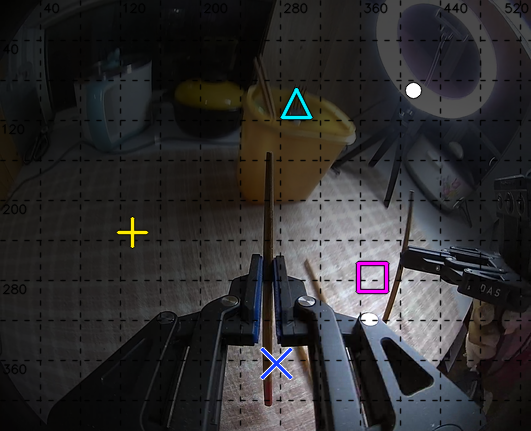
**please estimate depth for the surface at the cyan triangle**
0.283 m

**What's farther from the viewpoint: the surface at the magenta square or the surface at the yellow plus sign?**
the surface at the magenta square

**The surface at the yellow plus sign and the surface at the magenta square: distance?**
0.348 m

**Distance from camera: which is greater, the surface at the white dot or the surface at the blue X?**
the surface at the white dot

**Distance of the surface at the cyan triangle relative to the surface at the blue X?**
0.349 m

